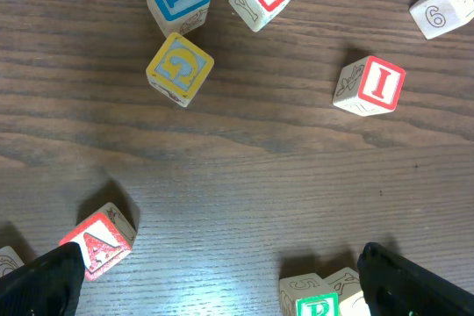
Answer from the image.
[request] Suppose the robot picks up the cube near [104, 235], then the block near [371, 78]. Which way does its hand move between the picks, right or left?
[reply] right
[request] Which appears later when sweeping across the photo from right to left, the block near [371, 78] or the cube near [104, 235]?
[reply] the cube
